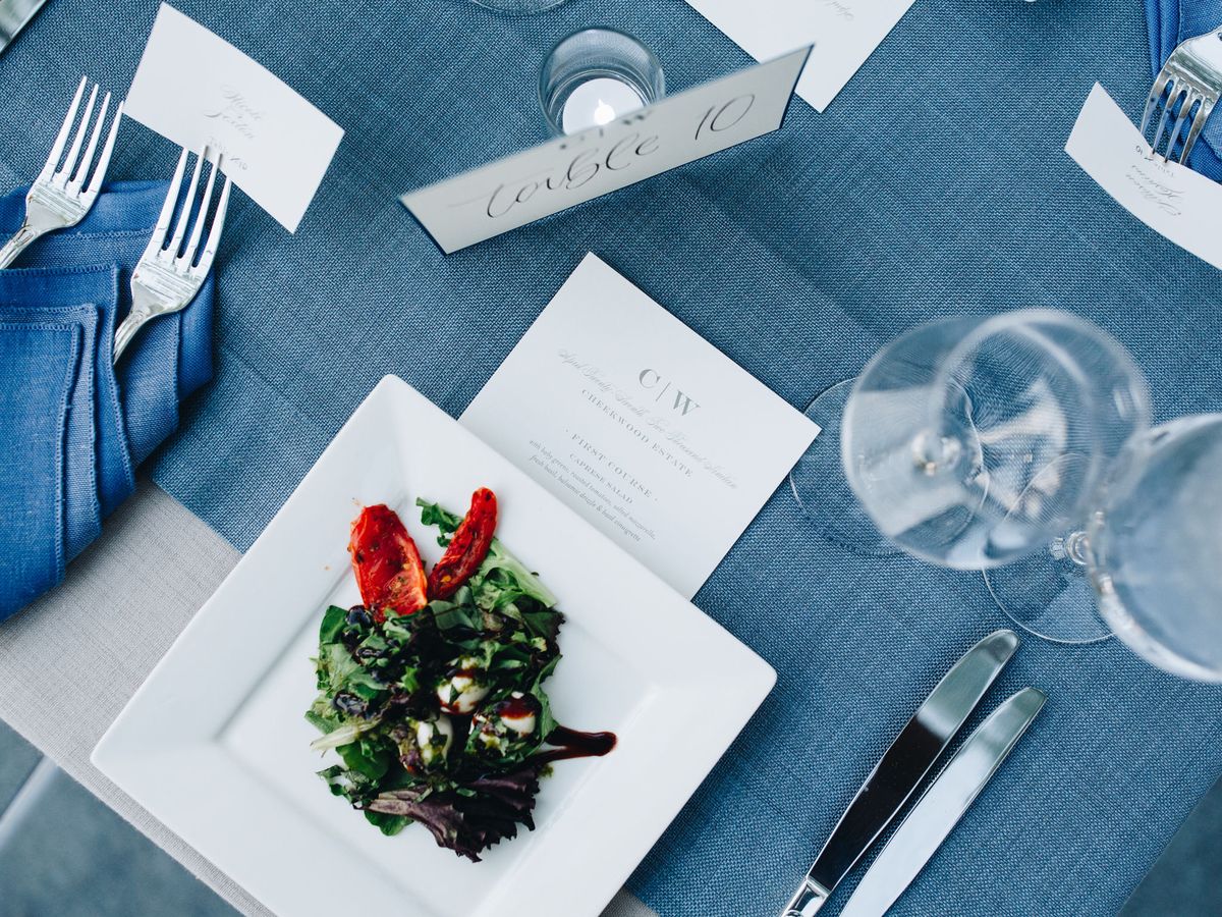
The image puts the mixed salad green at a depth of 52 cm.
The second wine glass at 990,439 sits 50 cm from the camera.
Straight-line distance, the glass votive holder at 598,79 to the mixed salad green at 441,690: 27 cm.
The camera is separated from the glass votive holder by 57 cm.
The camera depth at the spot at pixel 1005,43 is 56 cm.
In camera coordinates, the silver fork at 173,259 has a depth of 56 cm.
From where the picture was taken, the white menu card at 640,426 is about 56 cm away.
